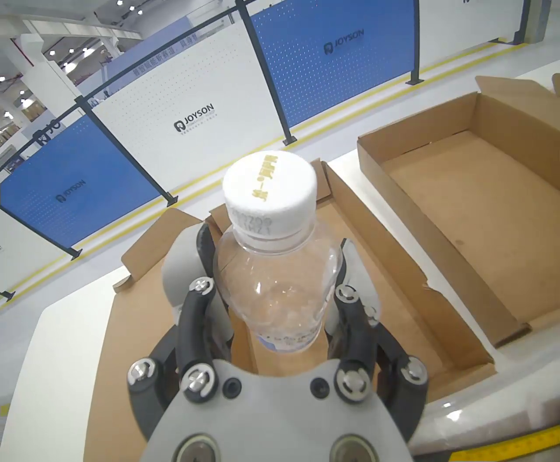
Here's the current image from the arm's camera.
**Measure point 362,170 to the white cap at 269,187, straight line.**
35.2 cm.

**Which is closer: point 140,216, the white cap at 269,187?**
The white cap at 269,187.

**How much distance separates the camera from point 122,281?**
40.0 cm.

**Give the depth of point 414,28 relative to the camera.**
175.6 cm.

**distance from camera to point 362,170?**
37.5 cm.

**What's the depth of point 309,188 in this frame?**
7.9 cm.

